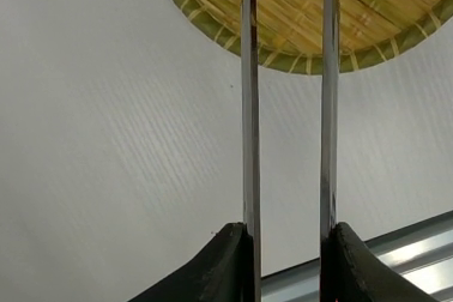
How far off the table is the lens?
266 mm

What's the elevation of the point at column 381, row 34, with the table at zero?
17 mm

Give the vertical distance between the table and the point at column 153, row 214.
0 mm

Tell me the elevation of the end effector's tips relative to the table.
133 mm

